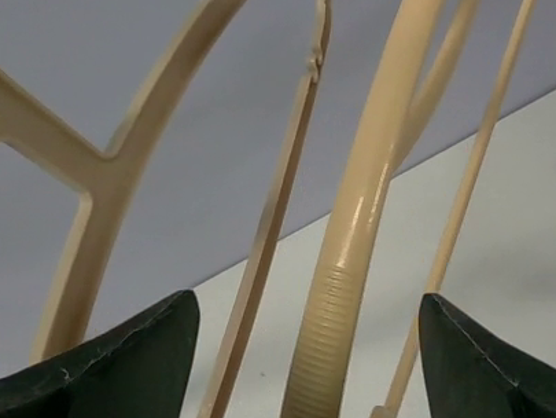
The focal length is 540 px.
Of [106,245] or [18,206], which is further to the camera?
[18,206]

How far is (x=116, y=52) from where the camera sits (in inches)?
17.38

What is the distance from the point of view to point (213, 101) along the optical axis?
49.7 centimetres

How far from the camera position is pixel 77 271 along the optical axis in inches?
7.22

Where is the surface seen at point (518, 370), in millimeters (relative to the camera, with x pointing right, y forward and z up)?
(40, 86, -27)

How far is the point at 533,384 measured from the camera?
0.080 m

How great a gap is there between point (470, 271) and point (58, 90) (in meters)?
0.414

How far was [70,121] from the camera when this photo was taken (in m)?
0.476

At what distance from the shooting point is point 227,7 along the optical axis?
252 millimetres

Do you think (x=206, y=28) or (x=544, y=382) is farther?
(x=206, y=28)

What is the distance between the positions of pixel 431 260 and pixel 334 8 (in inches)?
10.69

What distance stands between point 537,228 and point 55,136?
486 millimetres

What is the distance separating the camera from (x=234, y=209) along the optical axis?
0.607 metres

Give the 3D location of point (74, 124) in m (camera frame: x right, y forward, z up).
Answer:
(-0.171, 0.478, 0.071)

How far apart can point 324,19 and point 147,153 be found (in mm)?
159

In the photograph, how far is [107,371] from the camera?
0.304 ft

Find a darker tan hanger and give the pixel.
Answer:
[83,186]

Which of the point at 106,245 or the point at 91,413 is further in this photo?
the point at 106,245
